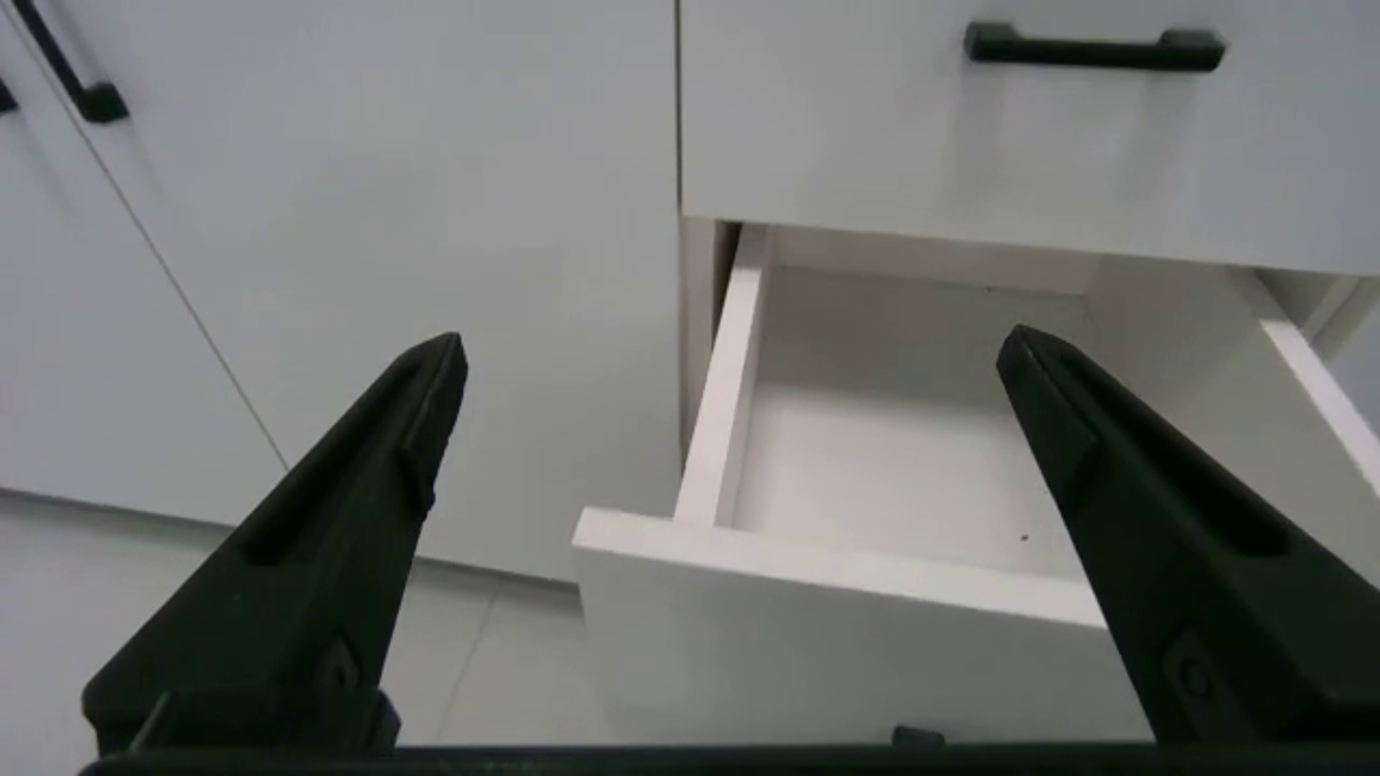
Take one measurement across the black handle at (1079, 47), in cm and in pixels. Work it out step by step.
Real size ≈ 10.4 cm
Opposite edges: (964, 43), (1223, 52)
Size in pixels = √((1223 − 964)² + (52 − 43)²) = 259 px
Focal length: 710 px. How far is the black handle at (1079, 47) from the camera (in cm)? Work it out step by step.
Depth = focal length × real size / size in pixels = 710 × 10.4 / 259 = 28.5 cm
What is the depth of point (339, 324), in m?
0.50
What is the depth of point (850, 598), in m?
0.24
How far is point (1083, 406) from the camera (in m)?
0.11
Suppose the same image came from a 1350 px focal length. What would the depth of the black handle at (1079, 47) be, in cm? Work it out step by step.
Depth = focal length × real size / size in pixels = 1350 × 10.4 / 259 = 54.2 cm
